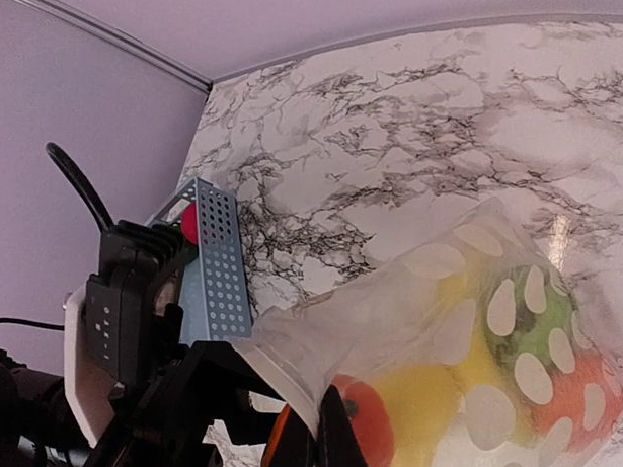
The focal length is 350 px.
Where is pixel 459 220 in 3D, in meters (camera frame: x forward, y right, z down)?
(0.310, 0.140, -0.012)

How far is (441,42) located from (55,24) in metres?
0.756

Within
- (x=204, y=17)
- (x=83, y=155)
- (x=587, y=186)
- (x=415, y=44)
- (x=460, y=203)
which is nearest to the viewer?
(x=587, y=186)

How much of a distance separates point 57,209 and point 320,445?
0.767 m

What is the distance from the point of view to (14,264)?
0.544 metres

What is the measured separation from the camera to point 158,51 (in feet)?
2.231

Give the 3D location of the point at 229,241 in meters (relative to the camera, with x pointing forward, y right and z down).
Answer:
(0.504, -0.120, 0.012)

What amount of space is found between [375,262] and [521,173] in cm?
17.7

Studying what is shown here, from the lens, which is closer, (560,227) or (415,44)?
(560,227)

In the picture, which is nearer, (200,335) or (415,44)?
(415,44)

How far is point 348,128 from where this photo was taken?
43.8 cm

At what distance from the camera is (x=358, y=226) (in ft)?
1.295

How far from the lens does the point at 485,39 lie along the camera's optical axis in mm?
332

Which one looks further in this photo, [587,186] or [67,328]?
[587,186]

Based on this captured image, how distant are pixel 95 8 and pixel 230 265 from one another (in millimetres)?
608

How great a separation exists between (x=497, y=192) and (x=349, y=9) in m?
0.333

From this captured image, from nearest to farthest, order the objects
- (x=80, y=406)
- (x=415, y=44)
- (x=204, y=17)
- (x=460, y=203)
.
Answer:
1. (x=80, y=406)
2. (x=460, y=203)
3. (x=415, y=44)
4. (x=204, y=17)

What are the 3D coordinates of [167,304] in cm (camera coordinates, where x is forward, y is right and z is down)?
(11.5, -5.1, 2.5)

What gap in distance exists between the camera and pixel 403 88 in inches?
15.55

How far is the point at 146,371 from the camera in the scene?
0.104 metres

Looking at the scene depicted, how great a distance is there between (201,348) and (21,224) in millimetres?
668

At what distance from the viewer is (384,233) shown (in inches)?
14.59

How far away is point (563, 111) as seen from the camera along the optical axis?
0.263m
